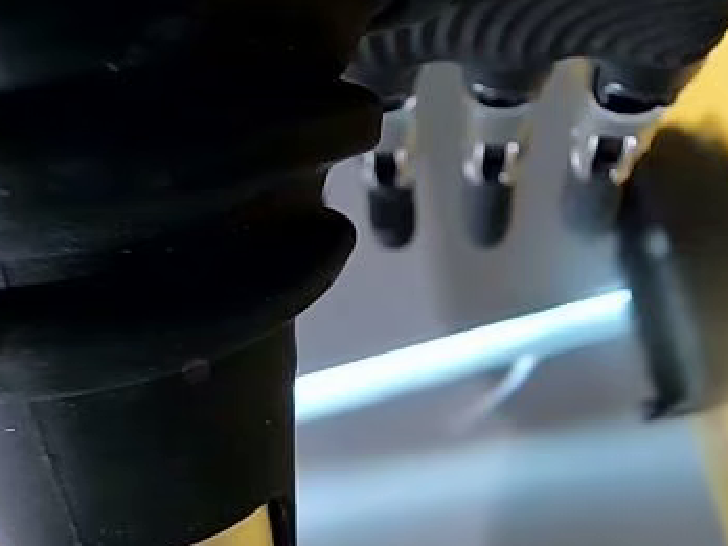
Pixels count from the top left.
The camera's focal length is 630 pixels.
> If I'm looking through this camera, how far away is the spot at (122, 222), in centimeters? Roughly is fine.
Around 6 centimeters.
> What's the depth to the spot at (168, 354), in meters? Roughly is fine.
That's 0.07 meters.
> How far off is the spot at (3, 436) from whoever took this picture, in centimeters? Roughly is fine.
Approximately 7 centimeters.
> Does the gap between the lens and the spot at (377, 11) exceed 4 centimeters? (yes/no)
Yes.
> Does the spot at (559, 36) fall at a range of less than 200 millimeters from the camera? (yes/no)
Yes.
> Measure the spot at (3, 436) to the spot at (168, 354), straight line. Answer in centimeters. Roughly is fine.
Around 2 centimeters, point to point.
